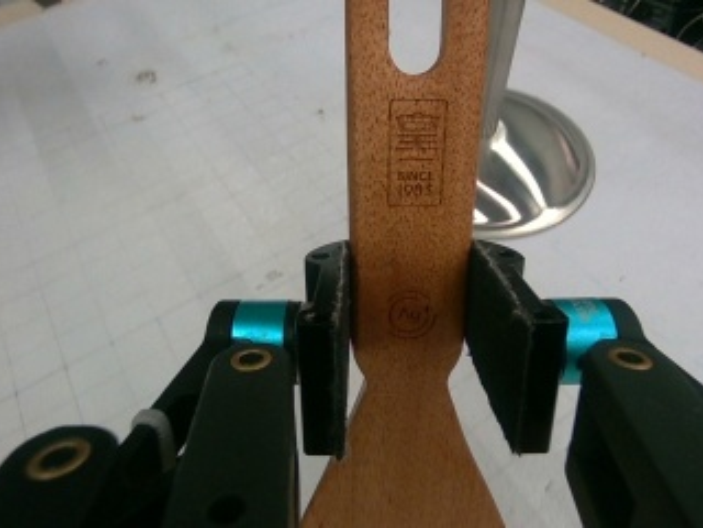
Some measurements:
How far does the surface at (128,78) sit from the surface at (576,355)? Tell me briefly. Straight line: 17 inches.
how far apart the surface at (477,60) and the surface at (91,205)
Tell me briefly. Estimated: 11 inches.
Is it the case that the surface at (477,60) lies farther from the camera than the surface at (128,78)? Reply YES or NO. NO.
Between the surface at (40,227) and the surface at (497,350), how far is it? Answer in a sentence. The distance is about 12 inches.
The surface at (91,205) and the surface at (497,350): which of them is farther from the lens? Answer in a sentence. That would be the surface at (91,205).
